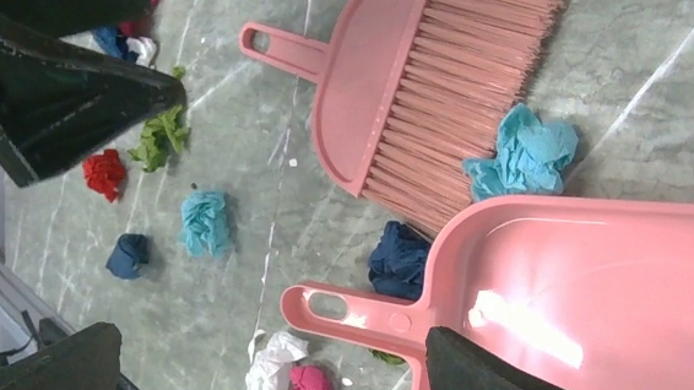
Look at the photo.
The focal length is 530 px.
The side-to-side move that centers the gripper on the red scrap at (106, 166) is 160 millimetres to the left.
The forward distance from the fingertips along the gripper's pointing direction to the pink dustpan at (618, 294) is 54 millimetres.
The lateral shift required before the jaws line up with the pink dustpan at (618, 294) is 144 millimetres to the right.
The depth of the red scrap at (106, 166) is 473 millimetres.
